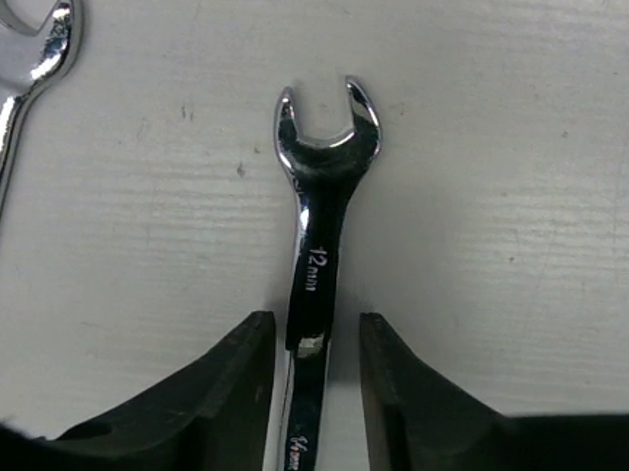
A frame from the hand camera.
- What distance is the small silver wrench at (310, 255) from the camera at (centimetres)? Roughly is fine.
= 14
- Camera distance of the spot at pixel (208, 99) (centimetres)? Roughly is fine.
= 13
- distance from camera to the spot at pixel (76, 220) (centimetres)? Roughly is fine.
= 15
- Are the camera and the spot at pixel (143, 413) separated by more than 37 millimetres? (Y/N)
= Y.
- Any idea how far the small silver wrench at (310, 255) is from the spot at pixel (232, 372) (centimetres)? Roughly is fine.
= 5
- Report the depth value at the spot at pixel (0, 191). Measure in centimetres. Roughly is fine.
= 14
